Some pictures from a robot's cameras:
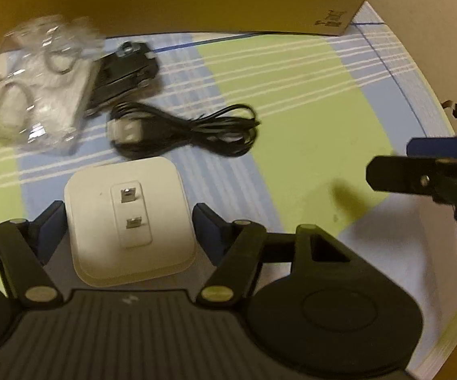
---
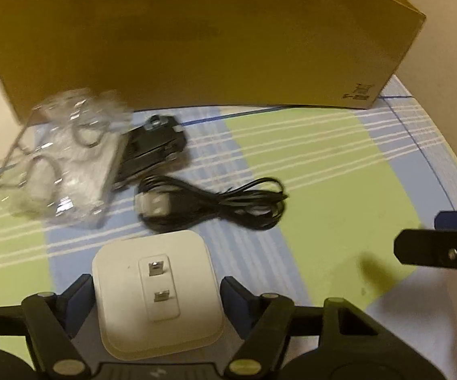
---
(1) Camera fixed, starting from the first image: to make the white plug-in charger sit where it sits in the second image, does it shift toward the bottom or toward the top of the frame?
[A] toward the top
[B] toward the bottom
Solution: B
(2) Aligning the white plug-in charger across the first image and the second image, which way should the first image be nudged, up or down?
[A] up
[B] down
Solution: B
